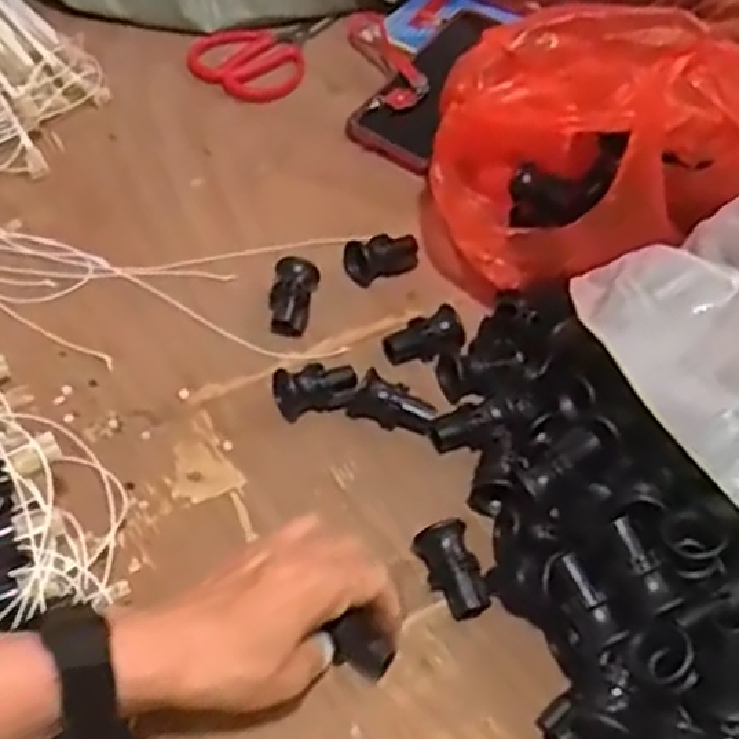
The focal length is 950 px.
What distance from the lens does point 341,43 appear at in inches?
31.61

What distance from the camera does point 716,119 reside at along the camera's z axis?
643 millimetres

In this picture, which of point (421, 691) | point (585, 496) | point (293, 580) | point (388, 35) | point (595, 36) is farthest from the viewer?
point (388, 35)

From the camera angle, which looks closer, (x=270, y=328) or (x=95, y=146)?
(x=270, y=328)

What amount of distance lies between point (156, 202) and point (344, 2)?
0.28 meters

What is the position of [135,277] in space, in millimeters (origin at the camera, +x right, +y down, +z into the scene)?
(-150, -59, 608)

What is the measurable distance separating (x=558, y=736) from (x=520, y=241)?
11.10 inches

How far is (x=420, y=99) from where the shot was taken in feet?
2.40

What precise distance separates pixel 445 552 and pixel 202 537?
0.421 ft

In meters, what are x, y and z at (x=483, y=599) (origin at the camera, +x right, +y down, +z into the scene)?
(0.058, 0.118, 0.493)

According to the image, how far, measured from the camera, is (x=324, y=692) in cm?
45.9

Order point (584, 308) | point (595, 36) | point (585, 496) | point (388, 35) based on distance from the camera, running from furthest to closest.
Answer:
point (388, 35)
point (595, 36)
point (584, 308)
point (585, 496)

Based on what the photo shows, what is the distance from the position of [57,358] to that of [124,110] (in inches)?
9.62

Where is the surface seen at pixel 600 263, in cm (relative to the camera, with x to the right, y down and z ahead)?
(14.3, -6.6, 59.7)

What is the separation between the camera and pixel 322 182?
70.2cm

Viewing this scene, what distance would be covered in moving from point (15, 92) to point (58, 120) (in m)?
0.03

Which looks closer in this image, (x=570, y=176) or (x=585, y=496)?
(x=585, y=496)

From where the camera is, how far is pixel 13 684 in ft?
1.10

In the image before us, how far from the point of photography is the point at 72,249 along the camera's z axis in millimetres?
619

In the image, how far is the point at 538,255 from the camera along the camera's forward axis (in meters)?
0.59

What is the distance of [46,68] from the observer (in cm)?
69.2

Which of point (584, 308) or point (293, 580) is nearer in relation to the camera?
point (293, 580)

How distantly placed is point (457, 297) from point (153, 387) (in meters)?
0.21
